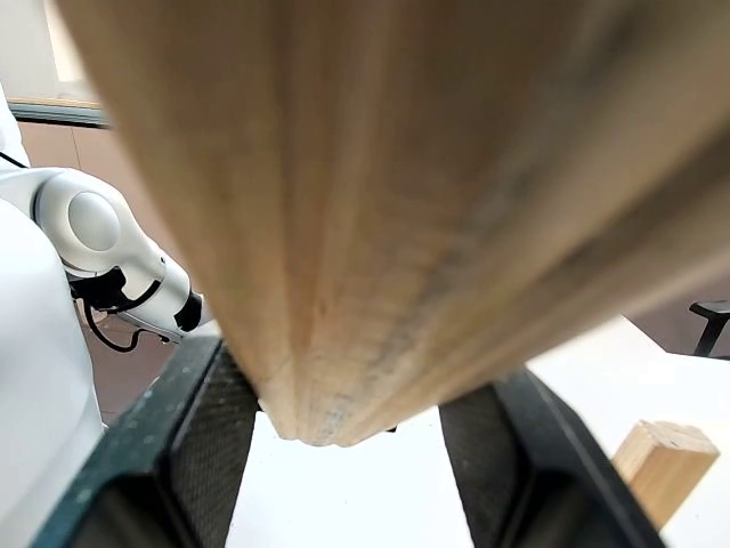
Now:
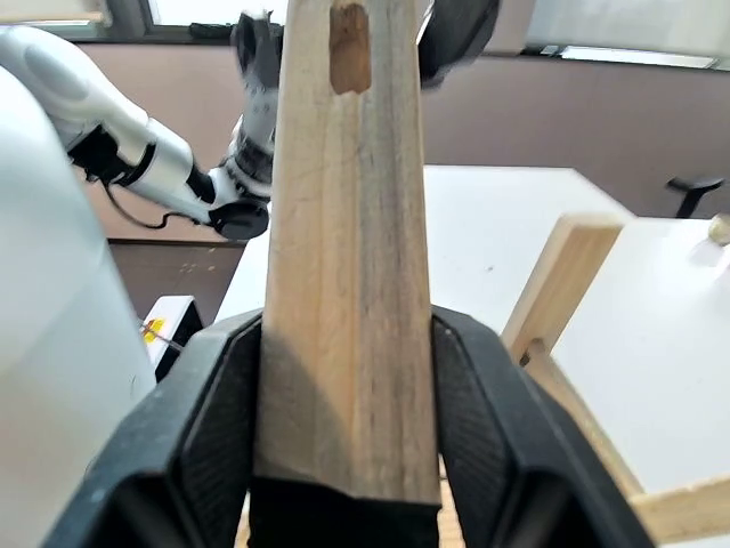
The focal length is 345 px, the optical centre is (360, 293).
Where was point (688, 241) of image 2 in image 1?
[723, 380]
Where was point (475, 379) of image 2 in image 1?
on the gripper
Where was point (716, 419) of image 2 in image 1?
out of view
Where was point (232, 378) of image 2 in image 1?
on the gripper
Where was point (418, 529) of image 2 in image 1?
on the gripper
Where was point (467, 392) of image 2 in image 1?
on the gripper
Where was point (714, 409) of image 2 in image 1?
out of view
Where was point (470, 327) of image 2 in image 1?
on the gripper
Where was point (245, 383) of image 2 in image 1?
on the gripper
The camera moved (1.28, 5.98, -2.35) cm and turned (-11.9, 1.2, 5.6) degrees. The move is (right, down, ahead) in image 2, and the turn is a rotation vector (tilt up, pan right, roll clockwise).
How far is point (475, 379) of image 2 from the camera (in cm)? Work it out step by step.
In image 1: it moves with the camera, so can't triangulate
Depth by eye ~ 6.2 cm
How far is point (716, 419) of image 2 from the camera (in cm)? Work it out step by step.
In image 1: out of view, so can't triangulate
Depth by eye ~ 35.1 cm
